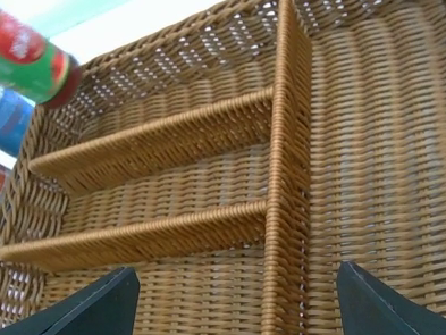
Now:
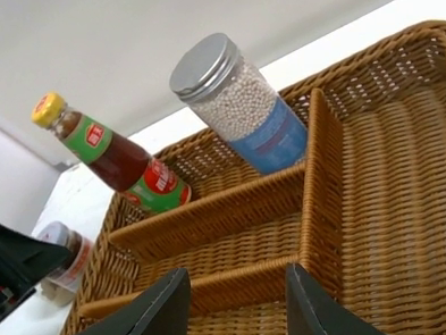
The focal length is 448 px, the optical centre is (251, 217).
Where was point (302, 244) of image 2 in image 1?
[271, 190]
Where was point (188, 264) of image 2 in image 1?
[127, 198]
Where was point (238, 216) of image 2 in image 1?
[187, 146]
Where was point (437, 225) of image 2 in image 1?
[421, 170]
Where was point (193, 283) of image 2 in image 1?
[136, 228]
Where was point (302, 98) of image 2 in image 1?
[267, 5]
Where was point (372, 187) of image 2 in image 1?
[346, 121]
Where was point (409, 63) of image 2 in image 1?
out of view
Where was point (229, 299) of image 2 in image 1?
[179, 245]
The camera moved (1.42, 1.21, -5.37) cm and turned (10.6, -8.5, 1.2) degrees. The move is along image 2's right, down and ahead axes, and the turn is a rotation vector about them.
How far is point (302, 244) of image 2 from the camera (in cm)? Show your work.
Same point in image 1: (271, 190)
Lens distortion: small
Without the rotation = (271, 190) rotated by (-10.6, 8.5, -1.2) degrees = (339, 272)
Disparity in x = 339 - 302 = 37 px
Pixels from centre = 339 - 251 = 88 px
Depth = (focal length * move right - pixels from centre * move ahead) / disparity = (448 * 1.42 - 88 * (-5.37)) / 37 = (636.16 - (-472.56)) / 37 = 1108.72 / 37 = 30.0 cm
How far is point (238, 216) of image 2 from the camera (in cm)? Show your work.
Same point in image 1: (187, 146)
Lens distortion: small
Without the rotation = (187, 146) rotated by (-10.6, 8.5, -1.2) degrees = (254, 231)
Disparity in x = 254 - 238 = 16 px
Pixels from centre = 254 - 251 = 3 px
Depth = (focal length * move right - pixels from centre * move ahead) / disparity = (448 * 1.42 - 3 * (-5.37)) / 16 = (636.16 - (-16.11)) / 16 = 652.27 / 16 = 40.8 cm
